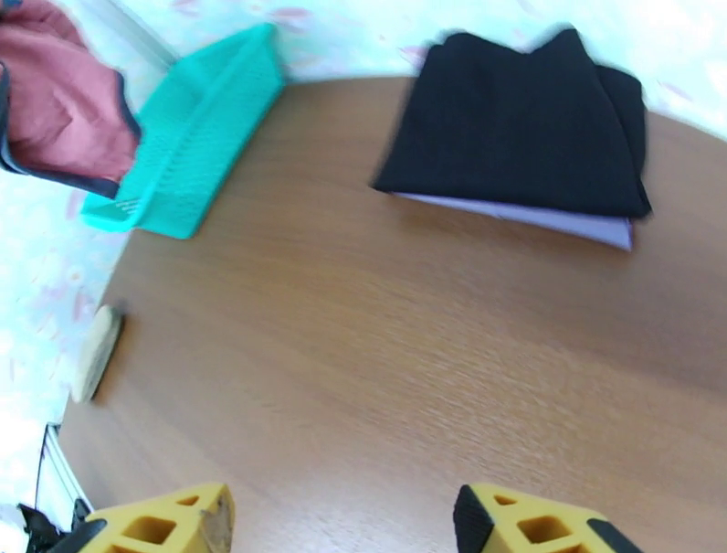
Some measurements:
Seen from the camera, point <505, 251> lies at a depth of 11.3 inches.
Measured from the camera, point <235, 366> is 13.8 inches away.
Taking point <330, 156> as the reference, point <281, 51> is farther away by 3.9 inches.
The distance from the camera to point <462, 16> is 13.6 inches.
The range from the camera to point <570, 260> is 10.3 inches.
Looking through the camera, point <445, 298> is about 11.6 inches away.
The actual distance between point <330, 156> and point <570, 260> is close to 10.7 inches.
